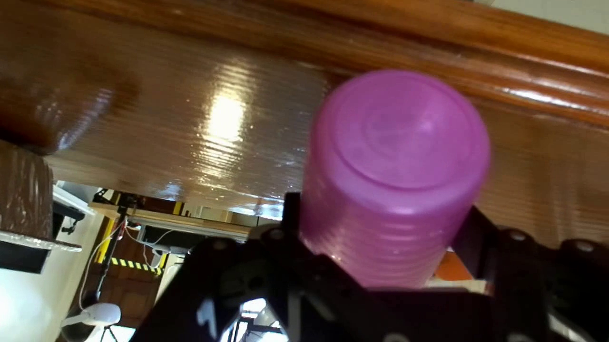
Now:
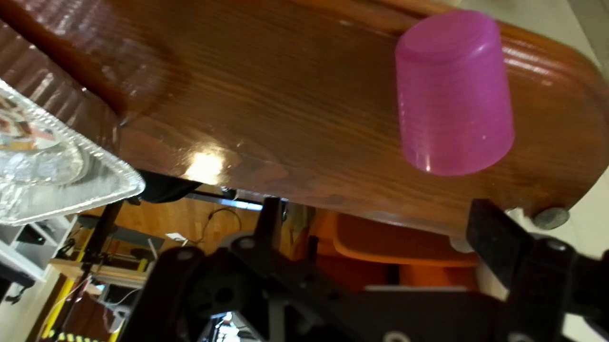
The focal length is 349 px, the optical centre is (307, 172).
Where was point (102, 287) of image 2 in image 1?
[138, 227]
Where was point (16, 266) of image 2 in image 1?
[66, 202]
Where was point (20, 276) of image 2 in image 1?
[71, 211]
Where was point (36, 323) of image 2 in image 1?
[92, 249]
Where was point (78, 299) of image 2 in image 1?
[119, 237]
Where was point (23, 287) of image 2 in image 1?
[75, 219]
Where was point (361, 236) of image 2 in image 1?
hidden
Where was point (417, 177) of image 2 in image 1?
hidden
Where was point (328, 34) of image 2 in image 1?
[284, 74]
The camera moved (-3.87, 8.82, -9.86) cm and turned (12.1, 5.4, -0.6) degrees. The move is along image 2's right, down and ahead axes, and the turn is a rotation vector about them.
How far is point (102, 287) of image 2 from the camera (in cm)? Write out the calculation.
Match in image 1: (138, 227)
Lens distortion: small
Without the rotation = (138, 227) rotated by (-12.1, -5.4, 0.6) degrees = (82, 310)
Shift in y = 310 − 287 = 23 px
Pixels from centre = 310 − 172 = 138 px
Depth = (focal length × move down − pixels from centre × move ahead) / shift = (349 × 8.82 − 138 × (-9.86)) / 23 = (3078.18 − (-1360.68)) / 23 = 4438.86 / 23 = 193.0 cm
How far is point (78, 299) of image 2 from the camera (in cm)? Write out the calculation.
Match in image 1: (119, 237)
Lens distortion: small
Without the rotation = (119, 237) rotated by (-12.1, -5.4, 0.6) degrees = (58, 322)
Shift in y = 322 − 299 = 23 px
Pixels from centre = 322 − 172 = 150 px
Depth = (focal length × move down − pixels from centre × move ahead) / shift = (349 × 8.82 − 150 × (-9.86)) / 23 = (3078.18 − (-1479)) / 23 = 4557.18 / 23 = 198.1 cm
